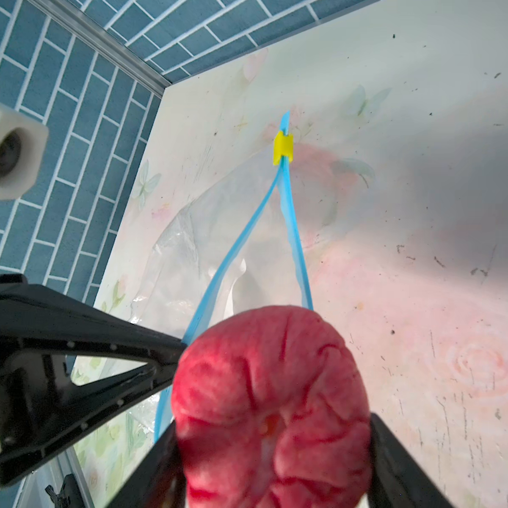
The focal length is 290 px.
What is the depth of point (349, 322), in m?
0.245
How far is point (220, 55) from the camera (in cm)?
52.6
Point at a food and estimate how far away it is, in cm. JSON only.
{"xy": [271, 408], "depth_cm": 8.0}
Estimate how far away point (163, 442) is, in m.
0.080
